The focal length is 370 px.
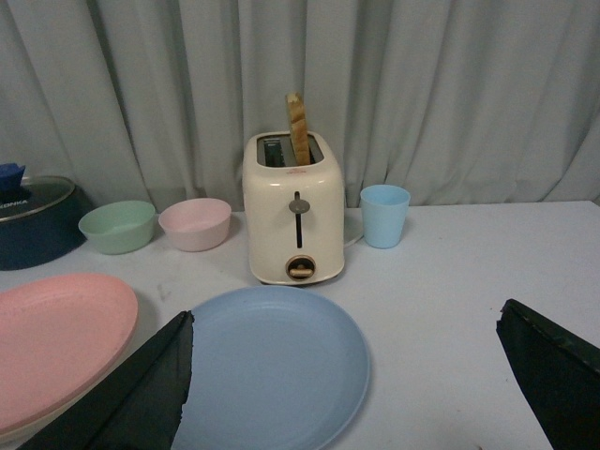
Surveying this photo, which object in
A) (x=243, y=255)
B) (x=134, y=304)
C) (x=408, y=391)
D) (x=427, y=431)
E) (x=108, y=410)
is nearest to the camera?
(x=108, y=410)

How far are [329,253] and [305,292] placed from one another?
0.062 metres

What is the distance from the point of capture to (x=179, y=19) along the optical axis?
0.530 meters

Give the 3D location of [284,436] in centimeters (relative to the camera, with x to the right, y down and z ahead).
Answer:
(-1.4, 18.6, 33.4)

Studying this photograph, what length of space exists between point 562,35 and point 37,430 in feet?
2.671

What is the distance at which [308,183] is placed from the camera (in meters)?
0.444

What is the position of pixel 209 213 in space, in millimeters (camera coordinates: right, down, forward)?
(-164, -29, 674)

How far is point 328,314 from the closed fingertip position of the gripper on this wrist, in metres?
0.363

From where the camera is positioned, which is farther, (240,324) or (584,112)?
(584,112)

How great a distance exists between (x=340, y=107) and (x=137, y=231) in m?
0.377

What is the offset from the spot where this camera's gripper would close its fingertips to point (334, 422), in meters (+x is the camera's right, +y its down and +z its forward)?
(0.023, 0.153, 0.238)

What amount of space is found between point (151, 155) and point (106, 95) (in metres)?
0.113

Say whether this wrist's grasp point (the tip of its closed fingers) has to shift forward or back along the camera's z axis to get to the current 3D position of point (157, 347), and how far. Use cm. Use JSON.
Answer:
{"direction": "back", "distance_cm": 1.8}

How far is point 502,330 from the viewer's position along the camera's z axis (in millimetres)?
100

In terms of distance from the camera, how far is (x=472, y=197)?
71.4cm

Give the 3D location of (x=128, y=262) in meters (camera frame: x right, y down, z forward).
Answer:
(-0.269, 0.052, 0.584)

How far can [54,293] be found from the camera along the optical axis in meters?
0.492

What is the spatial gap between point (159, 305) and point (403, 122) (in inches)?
18.25

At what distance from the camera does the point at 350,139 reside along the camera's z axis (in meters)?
0.626

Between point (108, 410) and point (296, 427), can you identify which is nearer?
point (108, 410)

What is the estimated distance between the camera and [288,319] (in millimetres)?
465

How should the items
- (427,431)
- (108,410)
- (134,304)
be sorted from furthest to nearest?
(134,304), (427,431), (108,410)

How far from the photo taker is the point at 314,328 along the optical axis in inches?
17.65

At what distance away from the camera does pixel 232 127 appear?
607 millimetres

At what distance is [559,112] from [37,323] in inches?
32.80

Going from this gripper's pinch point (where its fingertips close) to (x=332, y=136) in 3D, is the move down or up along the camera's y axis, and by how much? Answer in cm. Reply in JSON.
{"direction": "up", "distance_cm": 17.3}

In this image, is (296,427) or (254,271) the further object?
(254,271)
